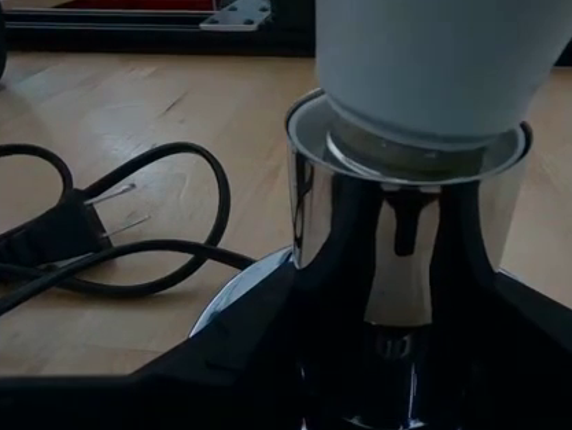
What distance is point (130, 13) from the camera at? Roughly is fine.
About 45 cm
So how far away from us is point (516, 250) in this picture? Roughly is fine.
About 16 cm
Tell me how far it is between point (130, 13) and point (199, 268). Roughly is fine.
About 37 cm
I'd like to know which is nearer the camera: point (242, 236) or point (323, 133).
Point (323, 133)
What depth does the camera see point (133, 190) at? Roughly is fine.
About 22 cm
